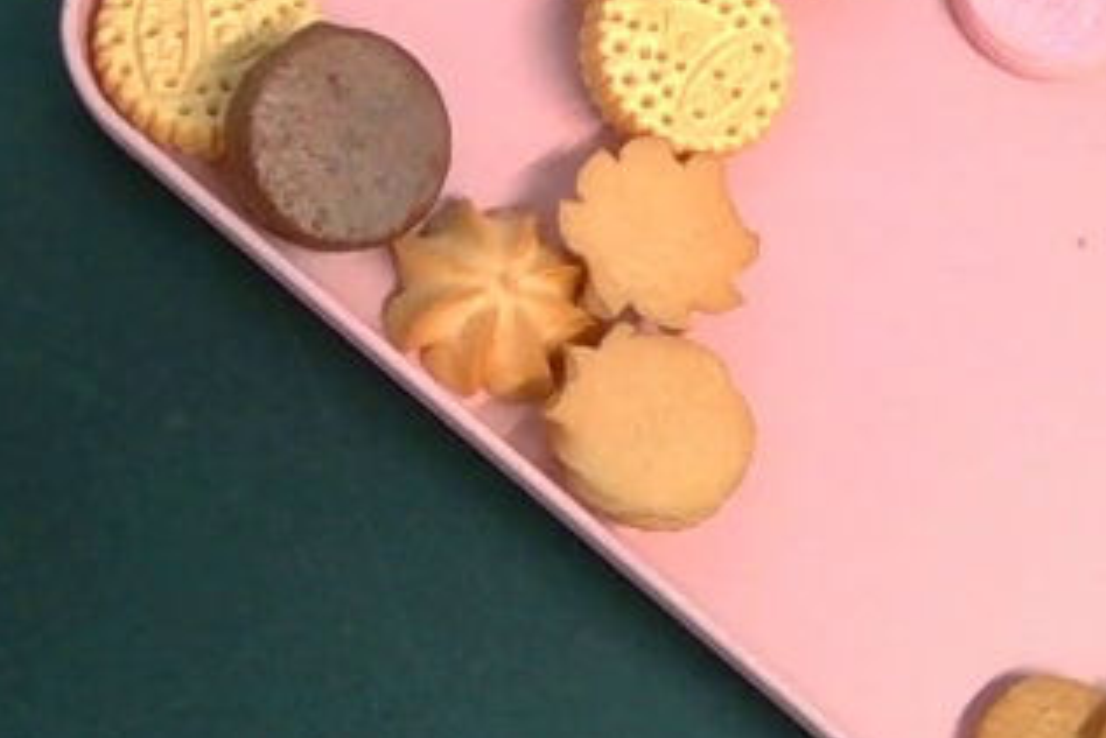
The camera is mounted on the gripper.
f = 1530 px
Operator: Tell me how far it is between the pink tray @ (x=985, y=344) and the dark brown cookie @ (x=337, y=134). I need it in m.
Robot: 0.148
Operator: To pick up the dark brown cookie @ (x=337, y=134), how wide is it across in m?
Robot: 0.043
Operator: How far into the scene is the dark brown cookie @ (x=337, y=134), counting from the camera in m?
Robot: 0.292
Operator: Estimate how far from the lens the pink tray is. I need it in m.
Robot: 0.332
